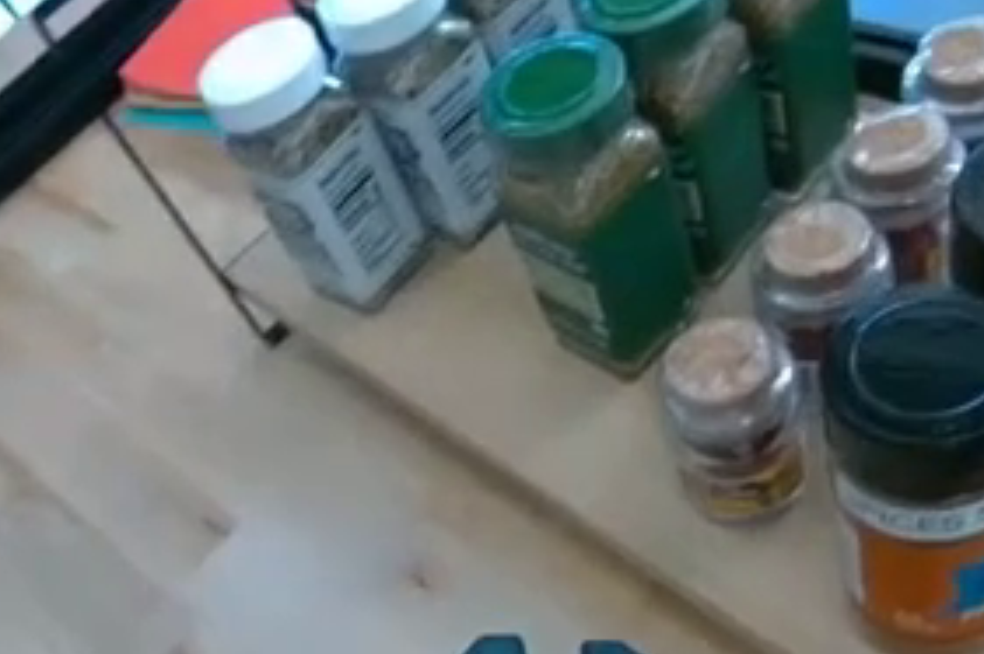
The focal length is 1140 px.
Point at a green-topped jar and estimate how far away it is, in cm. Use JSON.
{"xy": [593, 218], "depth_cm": 33.6}
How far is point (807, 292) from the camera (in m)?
0.321
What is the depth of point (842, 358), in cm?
24.2
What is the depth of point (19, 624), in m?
0.493
